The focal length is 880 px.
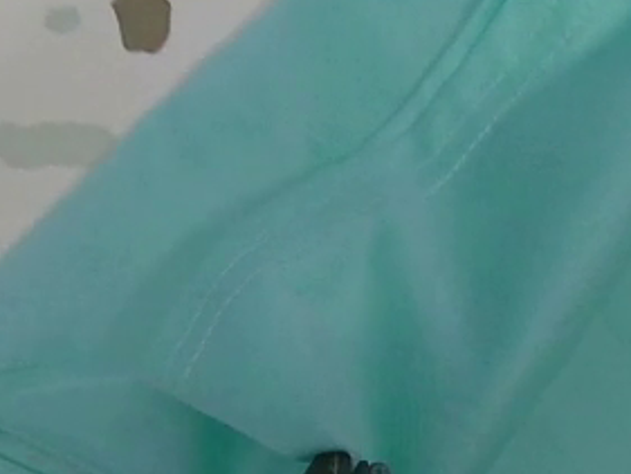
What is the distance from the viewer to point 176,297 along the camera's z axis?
8.48 inches

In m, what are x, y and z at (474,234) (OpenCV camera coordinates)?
(0.038, 0.000, 0.208)

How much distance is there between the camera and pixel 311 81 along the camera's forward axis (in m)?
0.225

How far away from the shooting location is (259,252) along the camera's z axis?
21.2cm

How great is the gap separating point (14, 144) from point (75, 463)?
80 millimetres

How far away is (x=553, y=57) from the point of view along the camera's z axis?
0.211m

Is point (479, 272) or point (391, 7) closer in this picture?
point (479, 272)

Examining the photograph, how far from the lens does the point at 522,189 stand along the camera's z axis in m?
0.208

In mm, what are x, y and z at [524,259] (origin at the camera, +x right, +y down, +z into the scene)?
(50, 5, 206)

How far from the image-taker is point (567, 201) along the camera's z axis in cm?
20.6

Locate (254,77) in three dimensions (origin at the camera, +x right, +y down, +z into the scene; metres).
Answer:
(-0.015, -0.039, 0.226)

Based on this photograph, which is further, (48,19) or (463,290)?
(48,19)

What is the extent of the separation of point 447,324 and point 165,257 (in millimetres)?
71

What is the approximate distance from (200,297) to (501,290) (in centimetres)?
7.2

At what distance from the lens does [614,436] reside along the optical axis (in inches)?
8.47

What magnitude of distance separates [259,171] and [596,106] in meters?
0.083

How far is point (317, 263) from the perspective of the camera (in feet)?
0.688

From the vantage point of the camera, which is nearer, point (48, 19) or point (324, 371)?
point (324, 371)

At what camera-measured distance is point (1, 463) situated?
219mm

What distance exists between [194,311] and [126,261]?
0.070ft

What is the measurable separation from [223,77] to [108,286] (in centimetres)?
5.9
